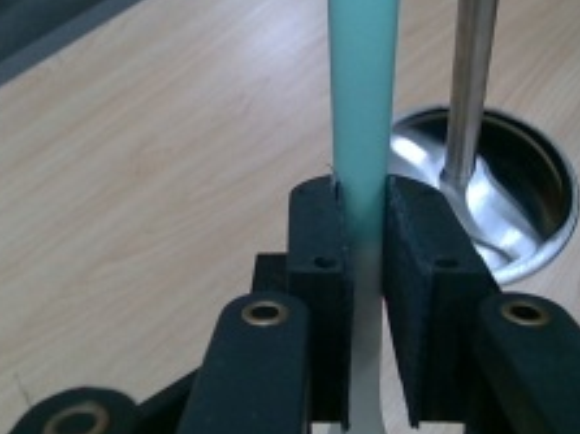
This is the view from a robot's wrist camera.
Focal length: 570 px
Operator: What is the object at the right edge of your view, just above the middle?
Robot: It is a round, shiny metal bowl or ladle head with a dark inside.
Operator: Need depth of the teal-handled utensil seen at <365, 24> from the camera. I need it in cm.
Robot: 8.0
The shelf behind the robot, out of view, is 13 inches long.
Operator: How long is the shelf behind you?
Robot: 13 inches
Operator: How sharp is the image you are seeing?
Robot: The image is somewhat soft and low in resolution, but the main shapes are clear.
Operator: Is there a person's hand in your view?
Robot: No, there isn't.
